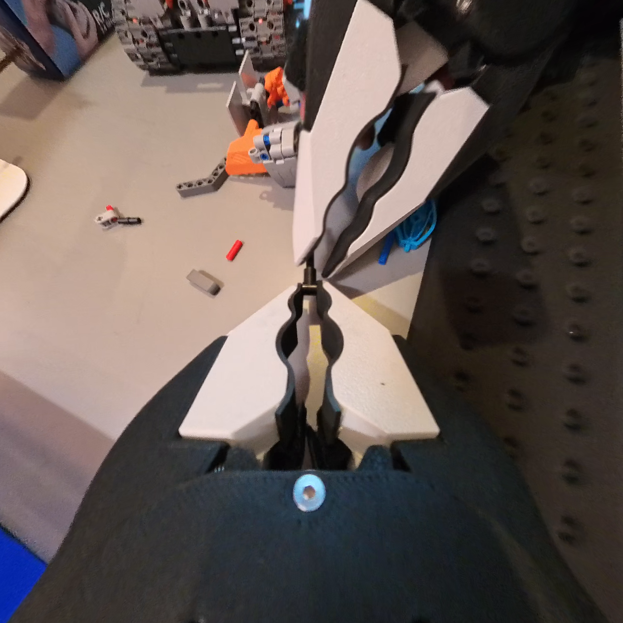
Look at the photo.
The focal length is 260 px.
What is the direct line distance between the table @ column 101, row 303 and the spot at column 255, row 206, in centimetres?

13.1 cm

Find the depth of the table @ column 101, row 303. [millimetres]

185 mm

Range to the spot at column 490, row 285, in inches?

5.6 in

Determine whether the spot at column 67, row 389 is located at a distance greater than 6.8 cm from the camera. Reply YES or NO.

YES

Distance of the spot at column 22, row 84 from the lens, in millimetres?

288 mm

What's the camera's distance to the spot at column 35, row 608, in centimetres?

4.0 cm

